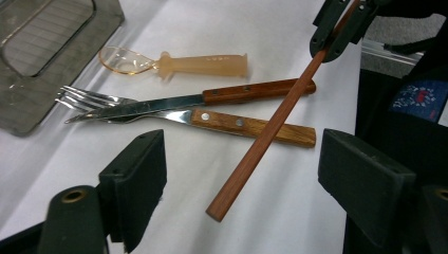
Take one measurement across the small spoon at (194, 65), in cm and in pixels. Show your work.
Real span ≈ 13.7 cm
Endpoints: (100, 60), (247, 69)
Span in pixels = √((247 - 100)² + (69 - 60)²) = 147 px
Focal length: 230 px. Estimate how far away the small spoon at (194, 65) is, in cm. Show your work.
Depth = focal length × real span / span in pixels = 230 × 13.7 / 147 = 21.4 cm
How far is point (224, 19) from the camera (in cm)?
24.7
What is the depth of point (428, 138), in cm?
22.6
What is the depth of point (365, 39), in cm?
109.5
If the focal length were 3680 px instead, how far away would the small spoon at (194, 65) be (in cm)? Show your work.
Depth = focal length × real span / span in pixels = 3680 × 13.7 / 147 = 343.0 cm
